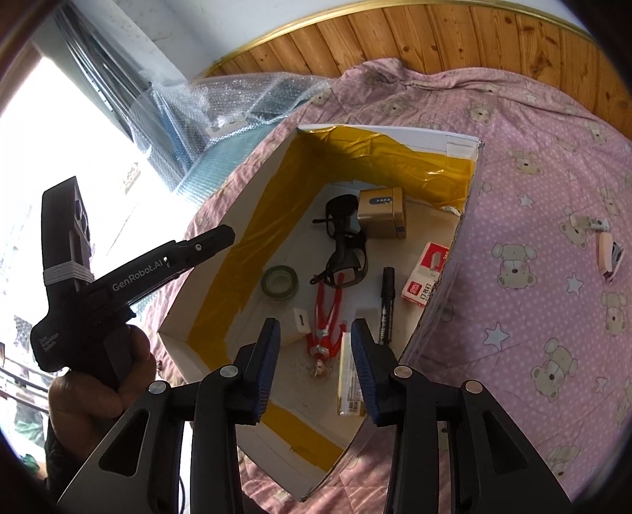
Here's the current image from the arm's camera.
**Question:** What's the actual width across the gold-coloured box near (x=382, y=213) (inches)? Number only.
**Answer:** 2.1

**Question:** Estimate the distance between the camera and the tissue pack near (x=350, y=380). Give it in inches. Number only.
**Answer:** 7.3

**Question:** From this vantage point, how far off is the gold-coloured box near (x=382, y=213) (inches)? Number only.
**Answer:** 10.1

